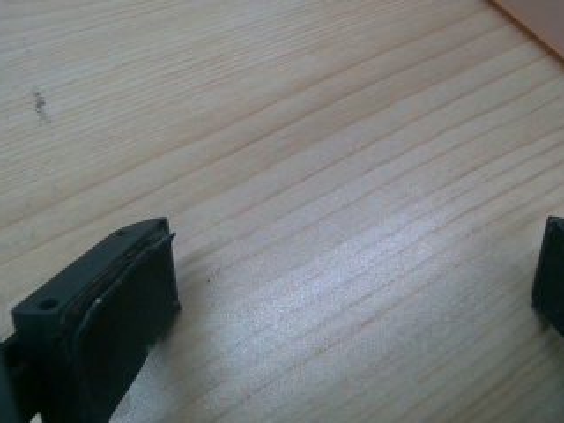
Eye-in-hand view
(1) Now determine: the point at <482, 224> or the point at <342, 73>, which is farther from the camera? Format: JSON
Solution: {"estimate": "point at <342, 73>"}
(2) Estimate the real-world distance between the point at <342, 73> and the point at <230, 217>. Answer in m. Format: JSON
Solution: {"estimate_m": 0.067}
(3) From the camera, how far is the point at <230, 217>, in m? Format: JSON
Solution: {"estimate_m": 0.114}
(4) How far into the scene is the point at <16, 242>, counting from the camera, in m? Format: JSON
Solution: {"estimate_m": 0.115}
